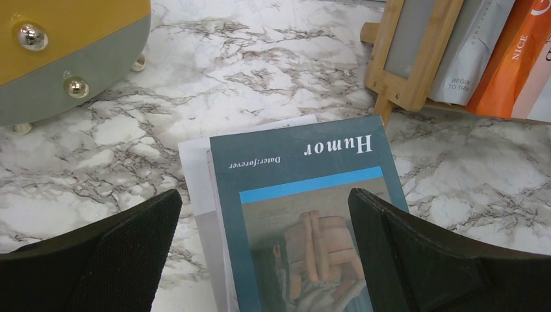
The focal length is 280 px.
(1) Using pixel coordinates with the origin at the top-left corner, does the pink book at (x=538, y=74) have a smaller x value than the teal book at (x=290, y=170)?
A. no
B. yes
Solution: A
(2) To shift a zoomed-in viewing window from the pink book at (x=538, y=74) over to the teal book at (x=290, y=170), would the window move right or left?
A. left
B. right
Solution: A
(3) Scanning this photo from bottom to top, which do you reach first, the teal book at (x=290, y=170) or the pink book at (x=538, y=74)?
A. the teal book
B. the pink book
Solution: A
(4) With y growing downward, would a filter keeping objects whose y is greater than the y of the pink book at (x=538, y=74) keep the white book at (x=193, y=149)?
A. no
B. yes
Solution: B
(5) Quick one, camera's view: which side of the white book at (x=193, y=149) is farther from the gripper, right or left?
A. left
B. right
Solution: A
